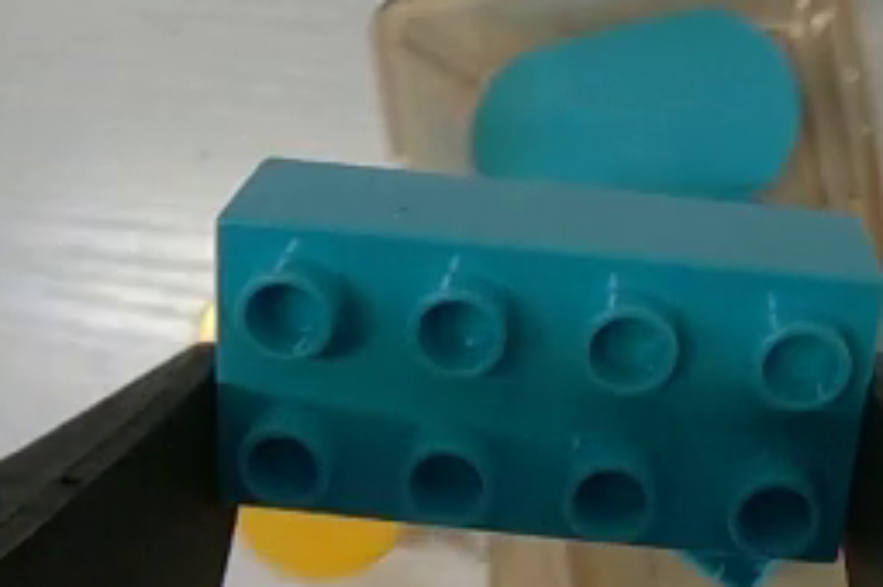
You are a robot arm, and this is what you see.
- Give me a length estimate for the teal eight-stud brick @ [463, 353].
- It comes to about 61 millimetres.
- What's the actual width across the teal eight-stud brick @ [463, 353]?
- Roughly 35 millimetres.
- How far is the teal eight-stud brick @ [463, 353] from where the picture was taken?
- Depth: 128 millimetres.
